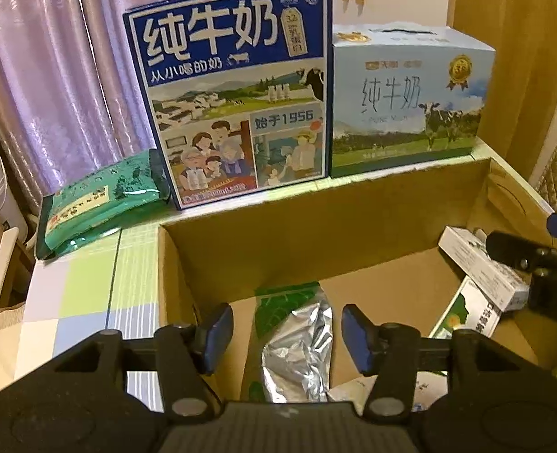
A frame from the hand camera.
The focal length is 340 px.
At what distance from the camera does the spot at column 89, row 45 appear? Answer: 0.976 meters from the camera.
At what distance from the camera does the spot at column 325, row 268 appear? Answer: 0.353 meters from the camera.
At what distance from the camera does the spot at column 341, row 406 appear? Answer: 0.060 meters from the camera.
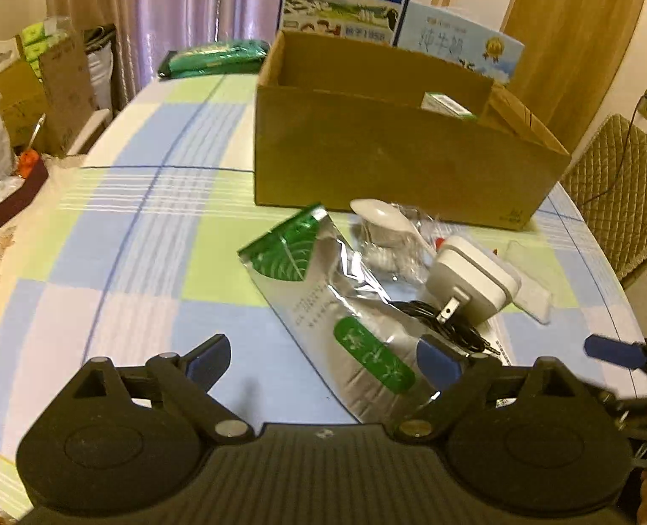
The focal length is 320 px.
At what distance from the camera does the spot at column 378, row 117 appear? Answer: 0.233 meters from the camera.
At what distance from the camera does the spot at column 89, row 222 appear? Answer: 0.263 meters from the camera.
At what distance from the camera does the spot at column 58, row 306 appear? Answer: 0.203 meters from the camera.
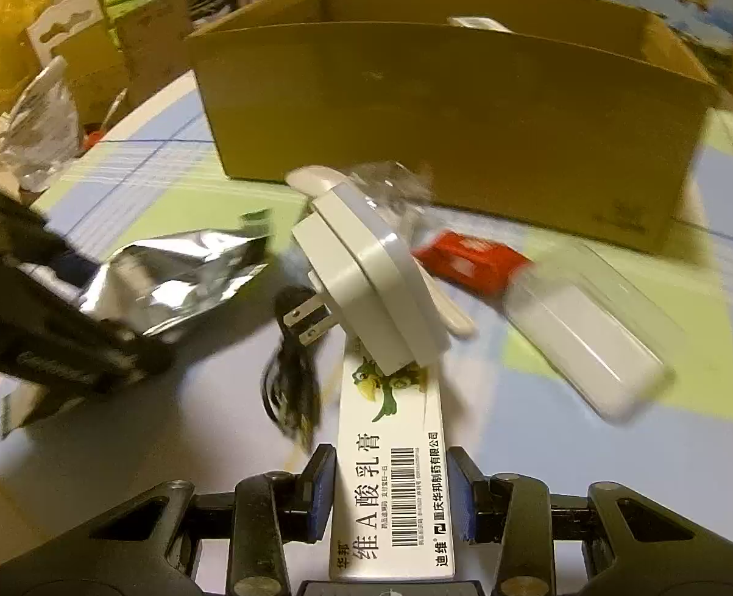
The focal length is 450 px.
At what distance from the camera does the spot at column 137, row 311 appear? Answer: 0.206 meters from the camera.
At what distance from the camera does the spot at column 235, row 52 appear? Answer: 0.267 meters from the camera.
At what distance from the camera does the spot at column 708, row 495 appear? Answer: 0.156 meters from the camera.
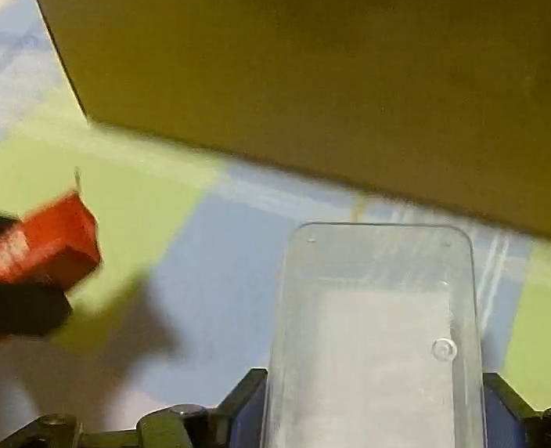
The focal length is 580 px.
At what distance from the camera does the spot at column 340, row 97 appear? Answer: 0.219 meters from the camera.
At what distance from the camera does the spot at column 23, row 35 appear? Answer: 0.402 meters from the camera.
At what distance from the camera does the spot at column 326, row 436 appear? Answer: 0.128 meters from the camera.
